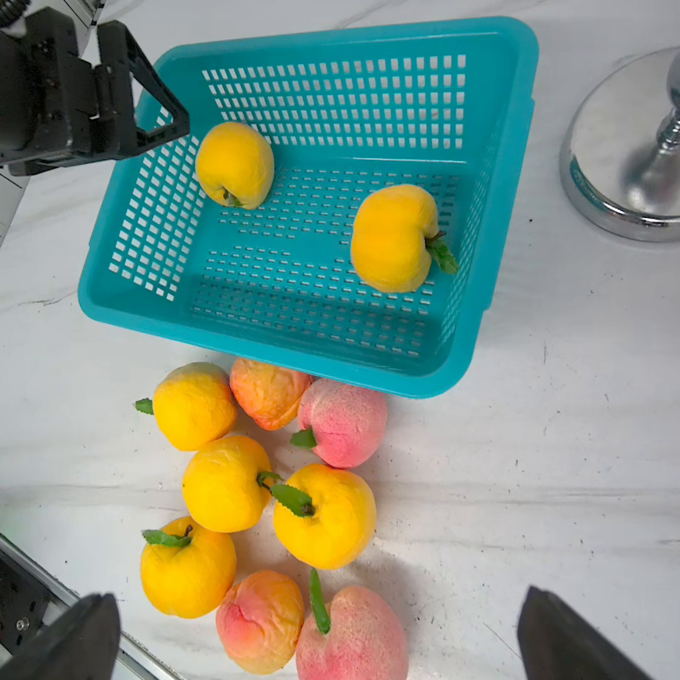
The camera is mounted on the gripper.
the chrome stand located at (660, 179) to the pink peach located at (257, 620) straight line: 17 inches.
